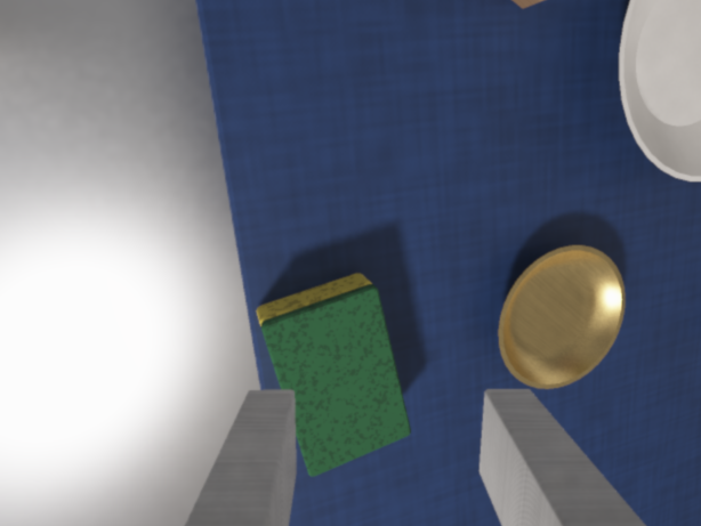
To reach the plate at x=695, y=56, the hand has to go right.
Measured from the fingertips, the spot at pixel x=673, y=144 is 10.7 inches away.
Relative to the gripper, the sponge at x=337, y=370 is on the left.
